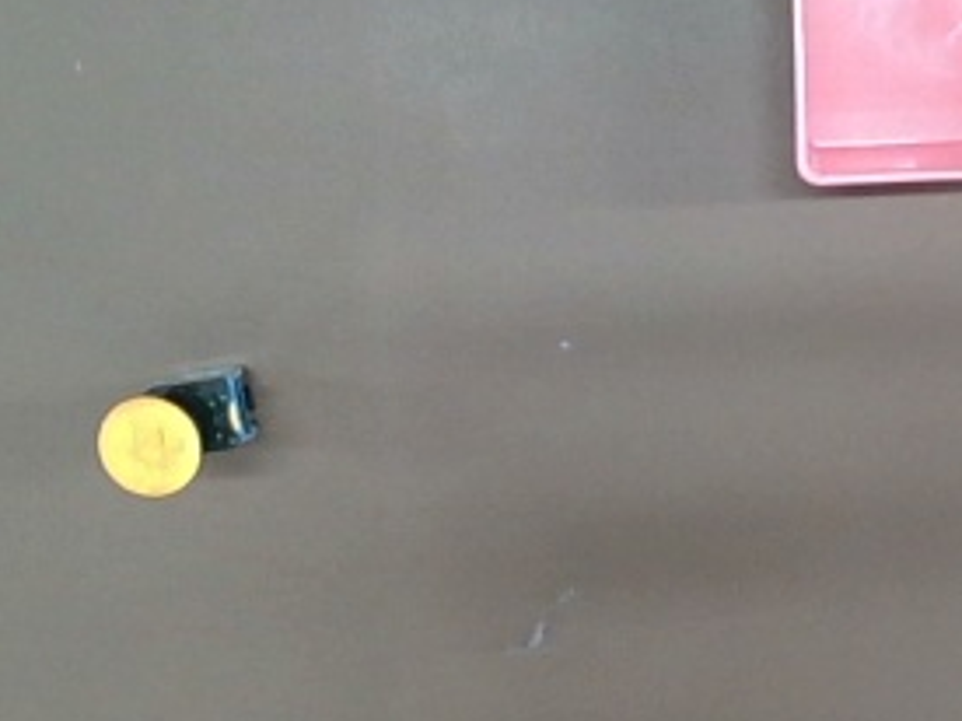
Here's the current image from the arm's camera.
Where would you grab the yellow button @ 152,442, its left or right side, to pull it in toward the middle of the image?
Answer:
right
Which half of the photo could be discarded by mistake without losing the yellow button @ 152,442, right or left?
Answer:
right
